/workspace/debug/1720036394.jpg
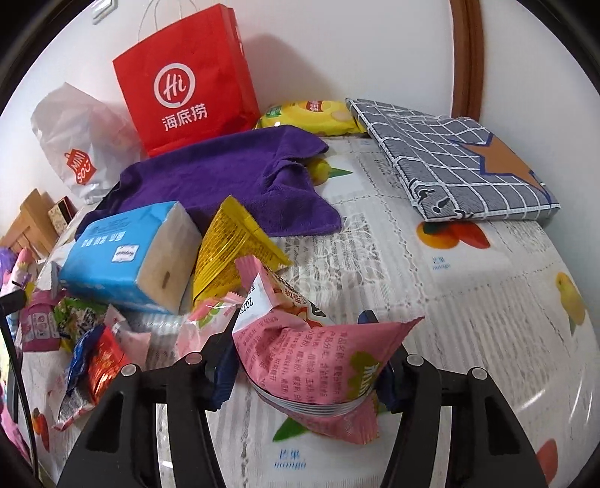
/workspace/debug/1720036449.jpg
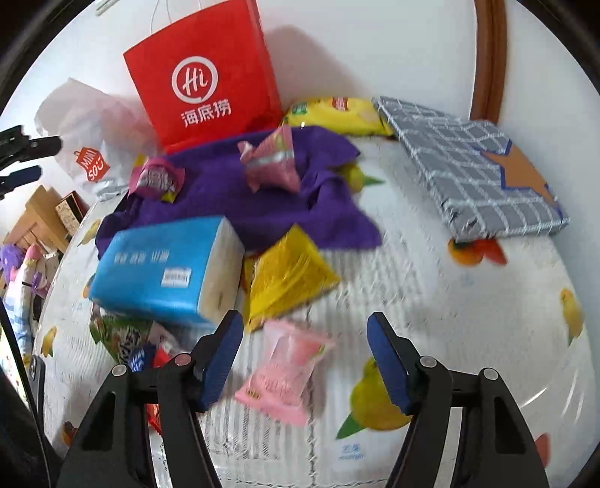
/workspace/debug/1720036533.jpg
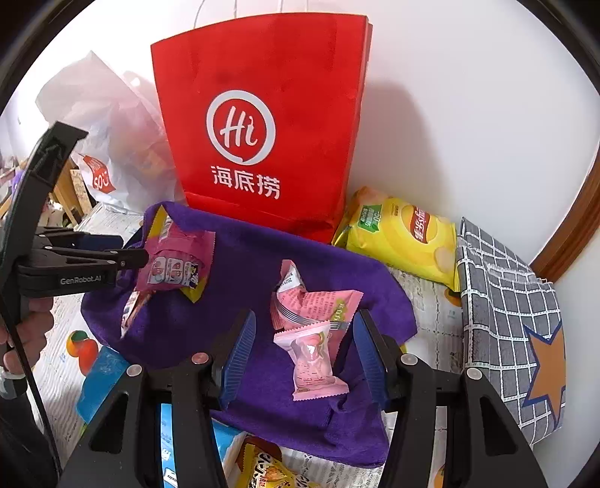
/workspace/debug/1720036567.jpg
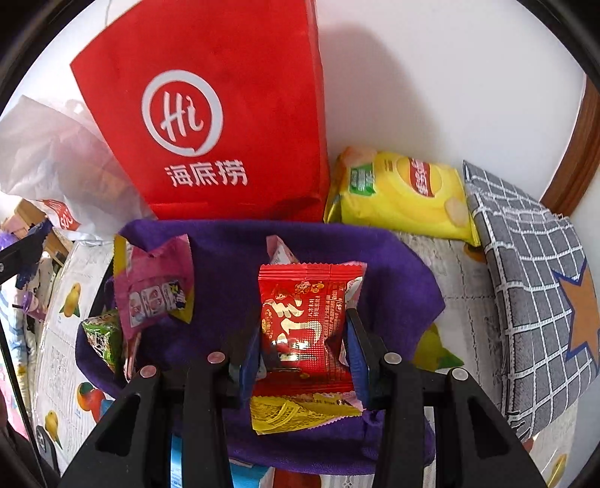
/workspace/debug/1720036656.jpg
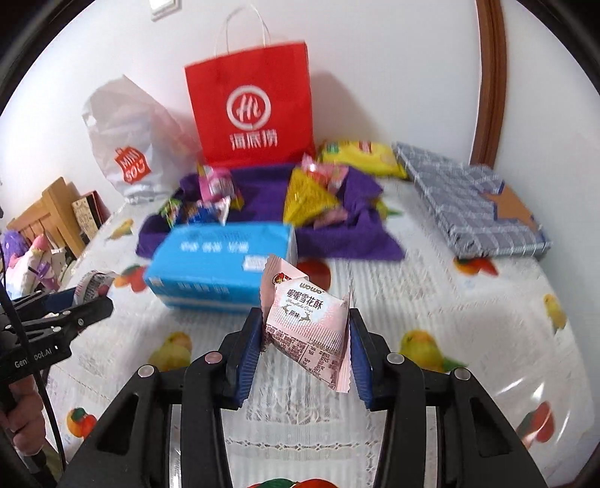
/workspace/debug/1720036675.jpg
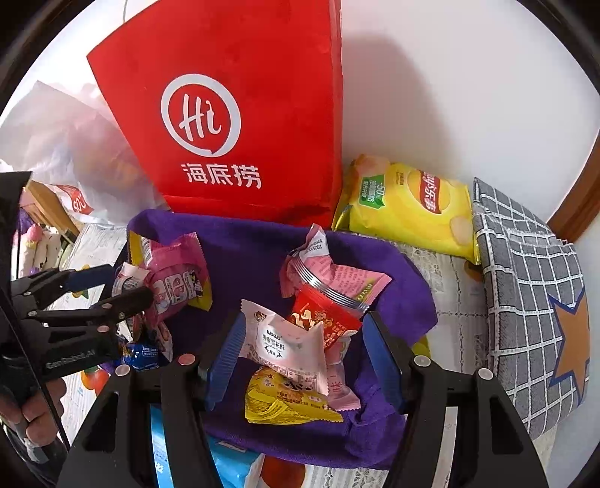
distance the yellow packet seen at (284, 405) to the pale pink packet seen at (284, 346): 4 centimeters.
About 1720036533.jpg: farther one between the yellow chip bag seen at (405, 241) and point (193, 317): The yellow chip bag seen at (405, 241).
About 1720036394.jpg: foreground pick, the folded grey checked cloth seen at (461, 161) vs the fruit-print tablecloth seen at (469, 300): The fruit-print tablecloth.
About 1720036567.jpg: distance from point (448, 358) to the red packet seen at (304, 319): 16 centimeters.
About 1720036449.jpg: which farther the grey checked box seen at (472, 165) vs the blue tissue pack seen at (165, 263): The grey checked box.
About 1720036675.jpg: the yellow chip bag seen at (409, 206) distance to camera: 23 centimeters.
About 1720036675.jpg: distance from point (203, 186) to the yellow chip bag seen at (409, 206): 22 centimeters.
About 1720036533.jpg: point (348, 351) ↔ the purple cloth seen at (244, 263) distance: 16 centimeters.
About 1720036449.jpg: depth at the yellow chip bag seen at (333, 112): 33 centimeters.
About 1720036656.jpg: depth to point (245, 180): 42 centimeters.
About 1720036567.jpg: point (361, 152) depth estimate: 25 centimeters.
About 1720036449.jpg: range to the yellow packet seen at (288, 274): 16 centimeters.
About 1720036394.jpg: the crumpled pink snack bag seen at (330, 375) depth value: 6 centimeters.
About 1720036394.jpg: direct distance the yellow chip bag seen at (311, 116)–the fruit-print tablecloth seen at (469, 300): 35 centimeters.
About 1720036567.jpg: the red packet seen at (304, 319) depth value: 10 centimeters.
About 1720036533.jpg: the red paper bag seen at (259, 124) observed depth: 19 centimeters.
